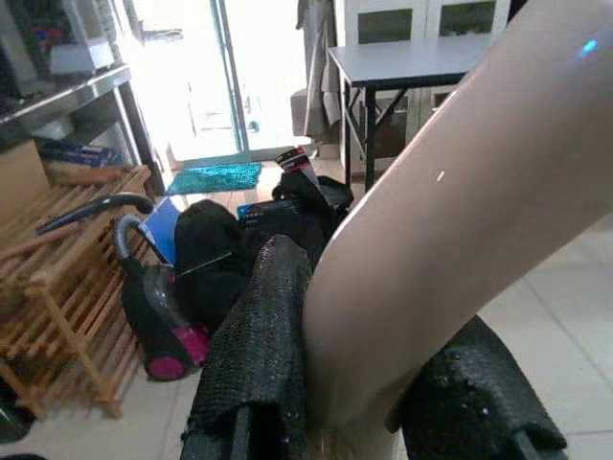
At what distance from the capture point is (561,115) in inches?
2.37

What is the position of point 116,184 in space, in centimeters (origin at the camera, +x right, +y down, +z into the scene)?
(-55.6, -12.2, 112.7)

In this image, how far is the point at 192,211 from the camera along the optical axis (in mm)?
1124

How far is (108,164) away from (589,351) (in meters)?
1.595

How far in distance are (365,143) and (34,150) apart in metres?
0.964

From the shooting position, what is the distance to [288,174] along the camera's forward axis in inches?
55.22

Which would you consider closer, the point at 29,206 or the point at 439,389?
the point at 439,389

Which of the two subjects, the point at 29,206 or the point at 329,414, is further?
the point at 29,206

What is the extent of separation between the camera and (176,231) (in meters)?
1.067

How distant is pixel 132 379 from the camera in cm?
107.0

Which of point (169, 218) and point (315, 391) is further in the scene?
point (169, 218)

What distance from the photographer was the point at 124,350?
1.043 m

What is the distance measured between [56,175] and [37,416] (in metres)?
0.699

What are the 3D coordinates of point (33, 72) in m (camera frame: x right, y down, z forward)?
(-0.807, -0.453, 1.136)

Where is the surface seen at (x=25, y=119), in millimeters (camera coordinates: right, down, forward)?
(-779, -296, 1067)

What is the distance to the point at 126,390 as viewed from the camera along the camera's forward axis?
3.426 ft

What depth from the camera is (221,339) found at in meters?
0.059

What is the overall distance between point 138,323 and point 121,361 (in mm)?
127

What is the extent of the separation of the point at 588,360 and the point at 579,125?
121.8 centimetres

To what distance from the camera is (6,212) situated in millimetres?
1007
